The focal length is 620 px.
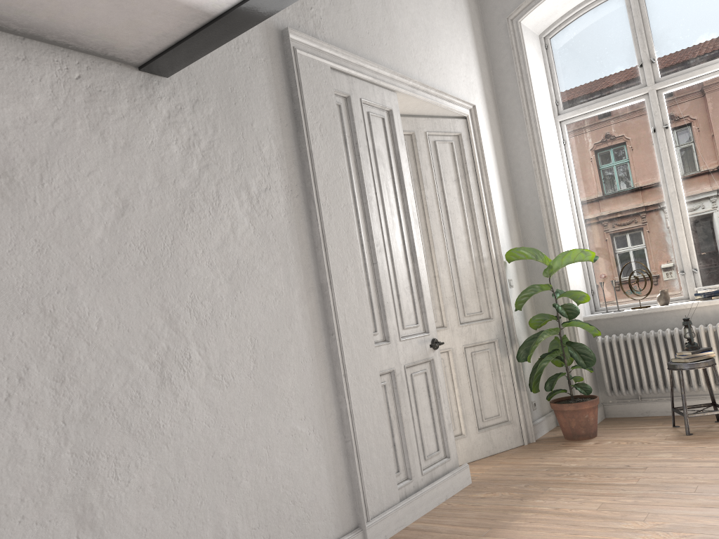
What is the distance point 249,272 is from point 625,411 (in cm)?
408

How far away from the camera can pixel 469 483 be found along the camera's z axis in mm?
4278

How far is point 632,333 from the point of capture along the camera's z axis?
18.2 ft

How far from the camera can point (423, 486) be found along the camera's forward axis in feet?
12.9

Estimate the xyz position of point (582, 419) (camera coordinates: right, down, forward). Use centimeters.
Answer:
(178, 116, 498)

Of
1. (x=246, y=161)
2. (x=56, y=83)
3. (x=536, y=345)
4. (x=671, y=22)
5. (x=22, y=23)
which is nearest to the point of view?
(x=22, y=23)

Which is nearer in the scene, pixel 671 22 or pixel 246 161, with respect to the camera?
pixel 246 161

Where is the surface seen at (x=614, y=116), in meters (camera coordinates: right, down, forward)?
(2.37, -1.48, 5.81)

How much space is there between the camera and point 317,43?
3.75 meters

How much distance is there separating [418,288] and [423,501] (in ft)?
4.55

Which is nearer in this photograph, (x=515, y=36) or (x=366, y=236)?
(x=366, y=236)

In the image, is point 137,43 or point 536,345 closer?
point 137,43

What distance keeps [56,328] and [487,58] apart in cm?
494

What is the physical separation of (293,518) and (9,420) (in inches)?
56.2

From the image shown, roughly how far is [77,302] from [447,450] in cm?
275

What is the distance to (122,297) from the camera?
97.0 inches

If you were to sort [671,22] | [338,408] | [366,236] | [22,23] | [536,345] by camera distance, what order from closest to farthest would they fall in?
[22,23] < [338,408] < [366,236] < [536,345] < [671,22]

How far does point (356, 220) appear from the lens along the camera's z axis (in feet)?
12.7

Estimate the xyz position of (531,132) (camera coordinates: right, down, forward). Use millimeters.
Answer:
(1591, -1310, 5747)

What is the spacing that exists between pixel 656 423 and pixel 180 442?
4174 mm

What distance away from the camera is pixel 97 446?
228cm

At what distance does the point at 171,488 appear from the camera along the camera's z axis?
2.49m

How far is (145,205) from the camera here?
103 inches
